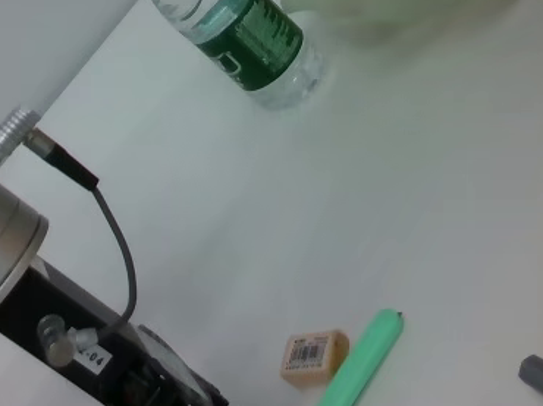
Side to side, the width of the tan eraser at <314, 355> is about 3.3 centimeters.
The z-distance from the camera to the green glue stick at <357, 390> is 41.6 centimeters.
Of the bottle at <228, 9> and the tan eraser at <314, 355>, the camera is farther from the bottle.
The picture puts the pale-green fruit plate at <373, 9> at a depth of 57.7 centimeters.
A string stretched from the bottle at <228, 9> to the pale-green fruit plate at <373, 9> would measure 9.5 centimeters.
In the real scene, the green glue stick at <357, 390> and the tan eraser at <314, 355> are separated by 3.0 centimeters, point to point.
